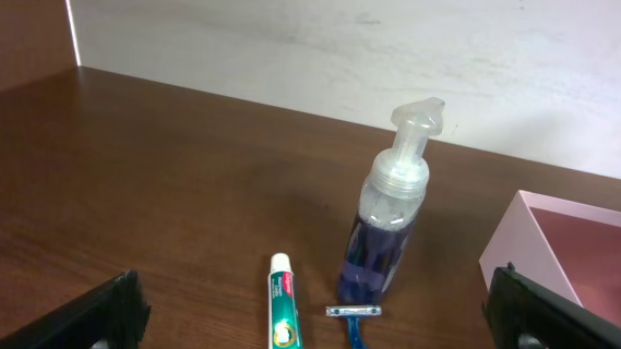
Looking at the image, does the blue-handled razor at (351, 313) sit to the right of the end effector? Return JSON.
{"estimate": true}

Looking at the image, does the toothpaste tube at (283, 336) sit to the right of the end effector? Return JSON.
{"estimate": false}

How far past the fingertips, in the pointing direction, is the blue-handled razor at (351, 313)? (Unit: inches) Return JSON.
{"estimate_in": 5}

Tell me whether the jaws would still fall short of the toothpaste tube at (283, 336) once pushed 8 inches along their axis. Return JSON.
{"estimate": false}

